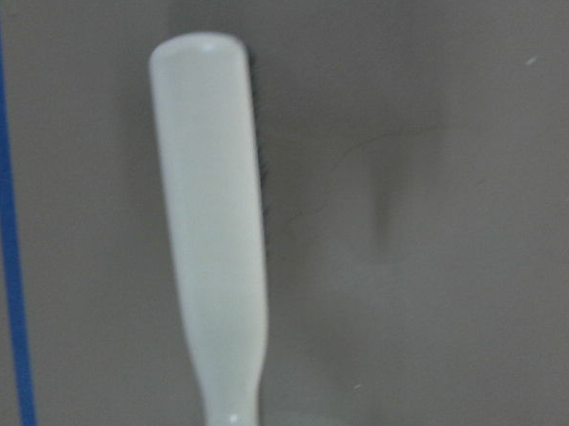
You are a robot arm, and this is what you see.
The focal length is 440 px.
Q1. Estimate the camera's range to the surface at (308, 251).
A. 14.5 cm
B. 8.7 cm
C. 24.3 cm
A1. C.

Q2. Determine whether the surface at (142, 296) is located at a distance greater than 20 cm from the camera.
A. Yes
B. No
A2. A.

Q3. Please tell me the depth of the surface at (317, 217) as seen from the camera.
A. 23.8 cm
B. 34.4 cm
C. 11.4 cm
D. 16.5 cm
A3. A.

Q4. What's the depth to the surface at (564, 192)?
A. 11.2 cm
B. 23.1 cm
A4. B.

